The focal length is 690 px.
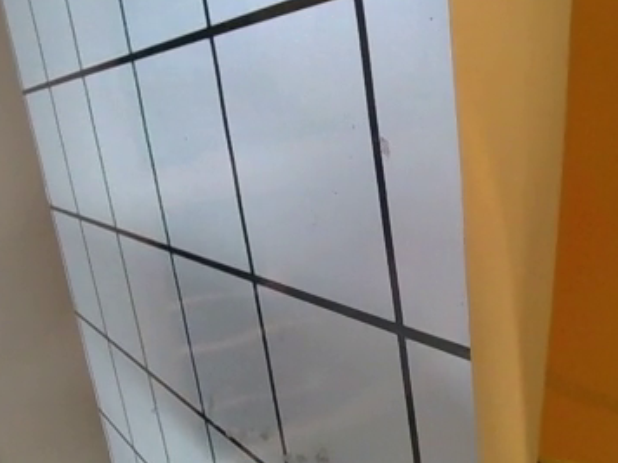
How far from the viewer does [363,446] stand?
0.803 ft

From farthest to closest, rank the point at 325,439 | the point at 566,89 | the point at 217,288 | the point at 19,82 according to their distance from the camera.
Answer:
the point at 19,82
the point at 217,288
the point at 325,439
the point at 566,89

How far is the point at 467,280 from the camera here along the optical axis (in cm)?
17.4

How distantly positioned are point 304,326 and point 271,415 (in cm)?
7.1

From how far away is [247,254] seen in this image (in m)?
0.29

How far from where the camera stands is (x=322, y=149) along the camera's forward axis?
22.2cm

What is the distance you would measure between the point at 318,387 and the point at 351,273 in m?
0.06

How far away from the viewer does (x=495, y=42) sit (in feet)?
0.48

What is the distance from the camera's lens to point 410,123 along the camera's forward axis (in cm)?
18.0

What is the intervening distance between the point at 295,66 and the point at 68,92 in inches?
12.05

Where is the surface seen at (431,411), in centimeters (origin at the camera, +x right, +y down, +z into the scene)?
(3.7, 5.4, 20.3)

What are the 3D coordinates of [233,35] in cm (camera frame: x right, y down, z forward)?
(-2.7, -7.1, 25.6)

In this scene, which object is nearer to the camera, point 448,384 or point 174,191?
point 448,384

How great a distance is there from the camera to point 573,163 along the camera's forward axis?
137 mm

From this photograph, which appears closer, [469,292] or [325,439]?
[469,292]

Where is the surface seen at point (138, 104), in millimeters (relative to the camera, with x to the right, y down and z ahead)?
(-87, -65, 366)

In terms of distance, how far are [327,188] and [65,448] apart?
0.61 metres

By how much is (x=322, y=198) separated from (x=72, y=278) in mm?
463

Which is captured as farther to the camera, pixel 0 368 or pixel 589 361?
pixel 0 368

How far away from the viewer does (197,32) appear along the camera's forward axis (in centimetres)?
28.2

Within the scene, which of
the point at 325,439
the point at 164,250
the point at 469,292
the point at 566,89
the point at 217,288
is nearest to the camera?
the point at 566,89

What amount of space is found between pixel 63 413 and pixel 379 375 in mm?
576

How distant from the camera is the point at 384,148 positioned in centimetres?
19.3
